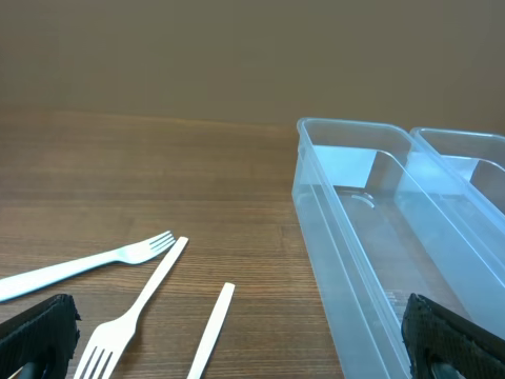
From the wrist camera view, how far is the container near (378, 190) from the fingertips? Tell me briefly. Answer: That's about 15.8 in.
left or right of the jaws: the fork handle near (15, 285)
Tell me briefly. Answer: Going by the photo, left.
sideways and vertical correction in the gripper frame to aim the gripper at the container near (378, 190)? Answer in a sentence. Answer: It's 7.1 in to the right and 4.9 in down in the gripper's frame.
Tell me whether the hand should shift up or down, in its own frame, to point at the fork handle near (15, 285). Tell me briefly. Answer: Shift down.
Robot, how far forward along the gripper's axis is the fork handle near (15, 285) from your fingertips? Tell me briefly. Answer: Looks like 5.8 in.
